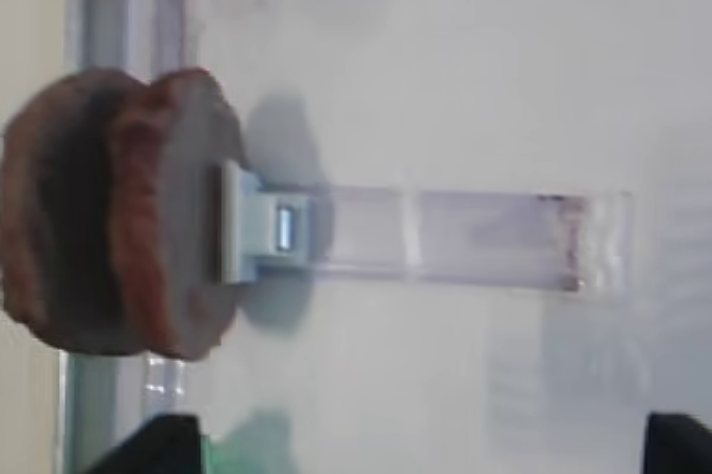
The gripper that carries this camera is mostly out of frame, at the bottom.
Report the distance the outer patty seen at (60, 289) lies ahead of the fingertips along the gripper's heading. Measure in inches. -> 5.7
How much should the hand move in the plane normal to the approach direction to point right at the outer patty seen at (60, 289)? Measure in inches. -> 4.1 to the left; 1.2 down
